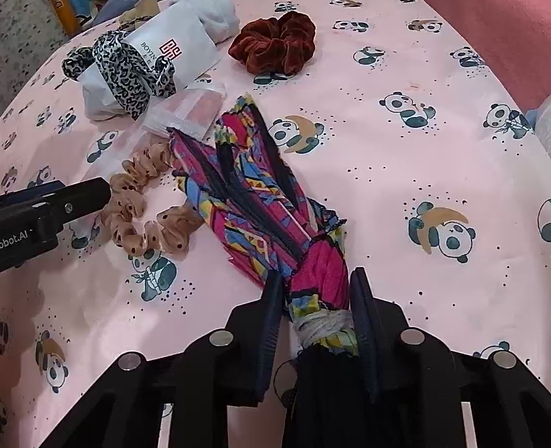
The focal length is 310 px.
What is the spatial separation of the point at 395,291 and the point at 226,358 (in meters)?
0.083

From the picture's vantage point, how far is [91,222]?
0.179 metres

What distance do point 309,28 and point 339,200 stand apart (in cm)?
15.6

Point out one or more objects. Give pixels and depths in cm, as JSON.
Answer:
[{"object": "pink blanket", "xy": [514, 9], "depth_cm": 24.2}]

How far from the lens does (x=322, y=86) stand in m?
0.203

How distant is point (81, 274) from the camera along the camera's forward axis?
0.525 ft

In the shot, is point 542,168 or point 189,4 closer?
point 542,168

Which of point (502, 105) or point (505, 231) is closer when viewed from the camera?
point (505, 231)

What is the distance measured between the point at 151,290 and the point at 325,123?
0.461 feet

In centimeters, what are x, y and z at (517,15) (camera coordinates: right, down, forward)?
(31.5, -27.9, 24.3)

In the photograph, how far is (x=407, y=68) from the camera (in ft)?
0.660

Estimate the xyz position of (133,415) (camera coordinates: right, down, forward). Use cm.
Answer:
(-3.5, 4.4, 5.6)

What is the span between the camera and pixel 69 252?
0.170m

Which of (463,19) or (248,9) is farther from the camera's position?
(463,19)

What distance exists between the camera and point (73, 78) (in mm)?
177

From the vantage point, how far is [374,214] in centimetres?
14.7

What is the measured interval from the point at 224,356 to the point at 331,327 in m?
0.044

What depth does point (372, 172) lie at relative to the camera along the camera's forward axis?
0.523 feet
